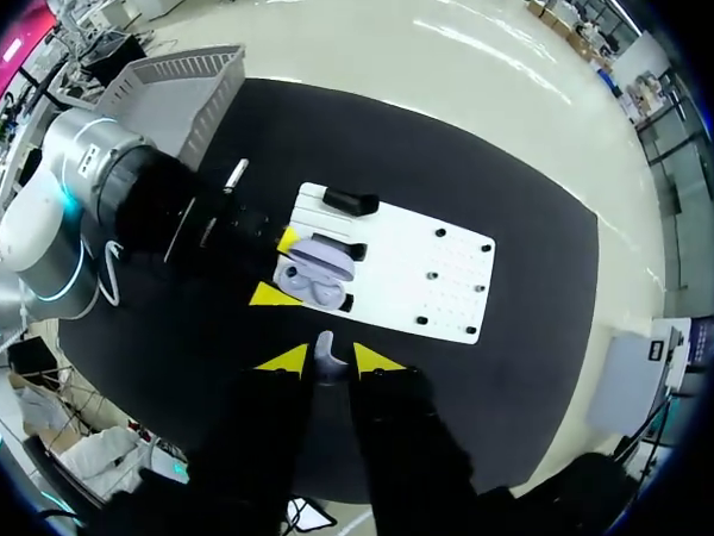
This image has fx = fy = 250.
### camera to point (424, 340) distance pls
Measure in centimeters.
The depth is 31.9 cm.

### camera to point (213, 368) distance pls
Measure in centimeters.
The depth is 28.2 cm.

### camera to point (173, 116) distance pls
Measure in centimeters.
The depth is 30.6 cm.

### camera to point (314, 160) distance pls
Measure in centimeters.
The depth is 32.5 cm.

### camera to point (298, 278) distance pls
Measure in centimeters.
The depth is 17.1 cm.

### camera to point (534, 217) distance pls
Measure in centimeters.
The depth is 36.2 cm.

